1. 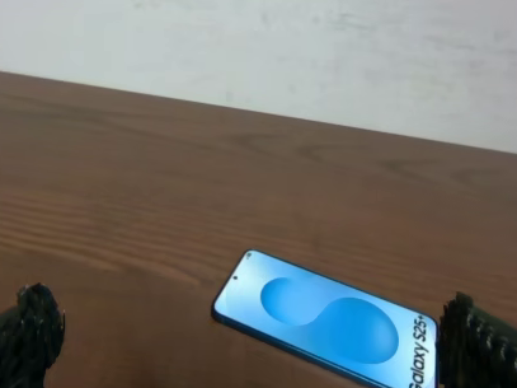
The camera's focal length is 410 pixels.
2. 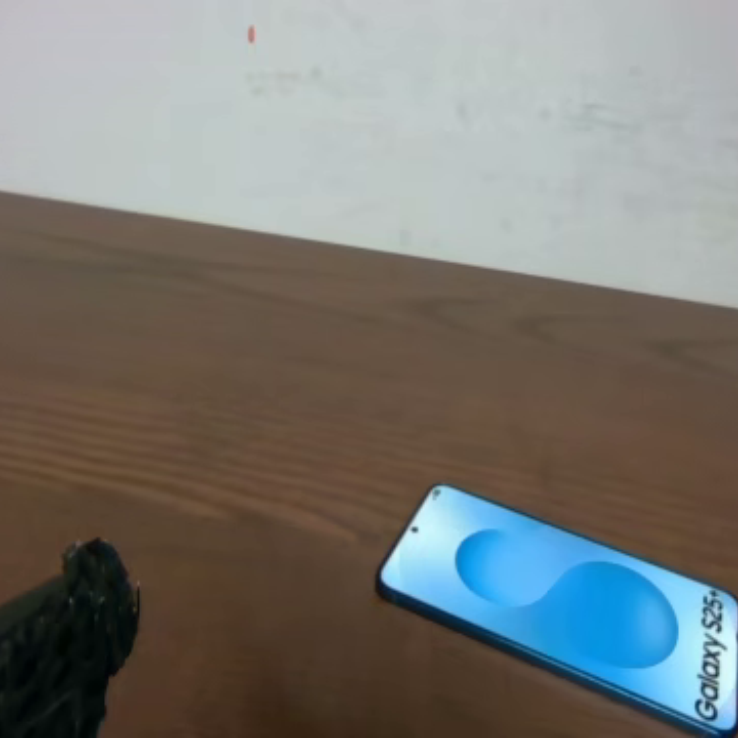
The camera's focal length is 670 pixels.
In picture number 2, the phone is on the right.
